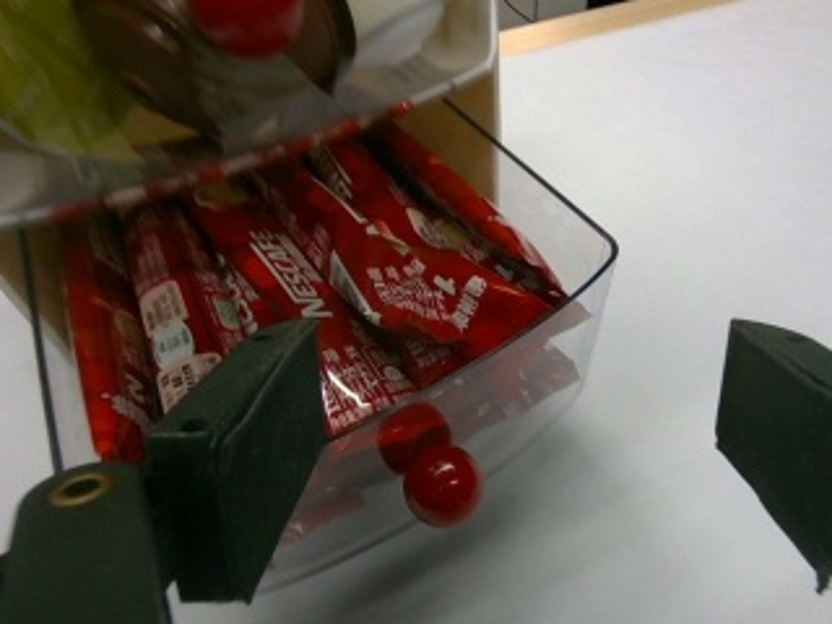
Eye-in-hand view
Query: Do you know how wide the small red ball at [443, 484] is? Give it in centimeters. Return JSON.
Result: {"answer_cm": 1.6}
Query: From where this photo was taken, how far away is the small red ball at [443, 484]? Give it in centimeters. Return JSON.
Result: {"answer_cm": 11.9}
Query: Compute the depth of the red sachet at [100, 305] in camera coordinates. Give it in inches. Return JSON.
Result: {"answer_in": 5.3}
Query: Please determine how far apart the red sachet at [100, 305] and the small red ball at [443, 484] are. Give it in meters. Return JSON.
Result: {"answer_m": 0.093}
